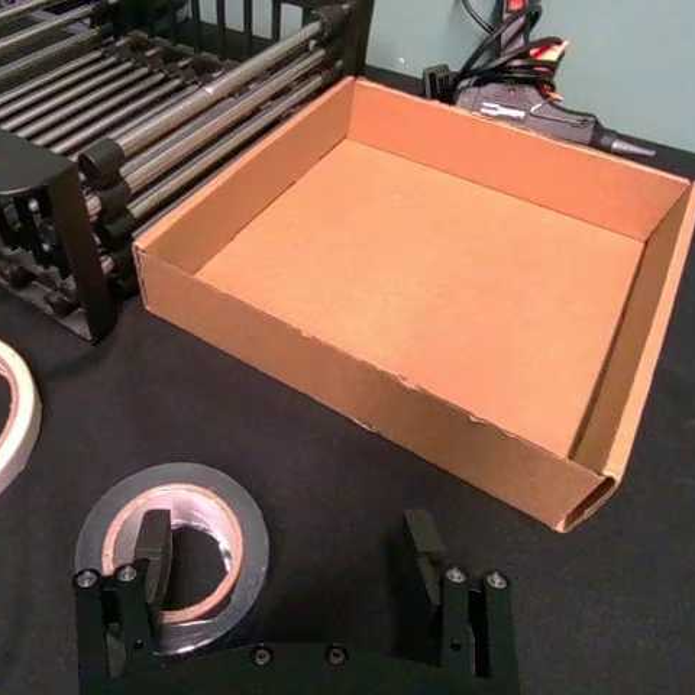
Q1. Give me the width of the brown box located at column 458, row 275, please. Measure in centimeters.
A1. 20.2 cm.

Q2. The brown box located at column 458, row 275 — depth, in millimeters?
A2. 293 mm.

